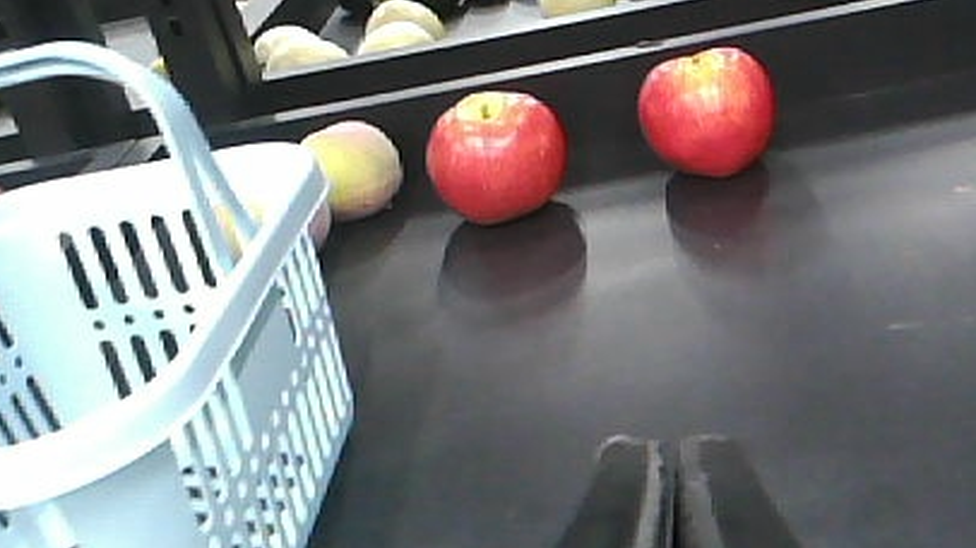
* **the red apple at pixel x=498, y=145 distance from viewpoint:** 815 mm
* **width (the red apple at pixel x=498, y=145):** 97 mm
